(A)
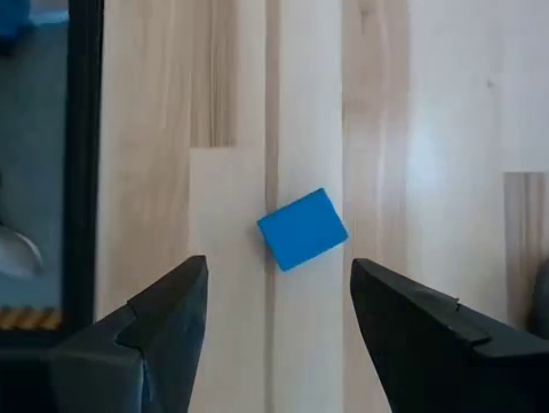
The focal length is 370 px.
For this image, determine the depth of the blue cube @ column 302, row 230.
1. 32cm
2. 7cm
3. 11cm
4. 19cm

4.

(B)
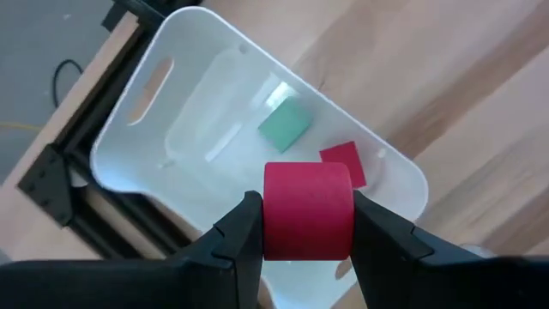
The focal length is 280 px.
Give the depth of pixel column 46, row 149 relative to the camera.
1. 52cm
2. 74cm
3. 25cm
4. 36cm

3.

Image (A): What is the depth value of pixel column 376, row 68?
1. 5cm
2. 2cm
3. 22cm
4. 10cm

3.

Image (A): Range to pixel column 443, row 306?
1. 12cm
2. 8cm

2.

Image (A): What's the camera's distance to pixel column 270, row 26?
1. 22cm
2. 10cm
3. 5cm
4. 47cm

1.

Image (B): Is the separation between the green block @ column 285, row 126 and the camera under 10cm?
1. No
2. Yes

1.

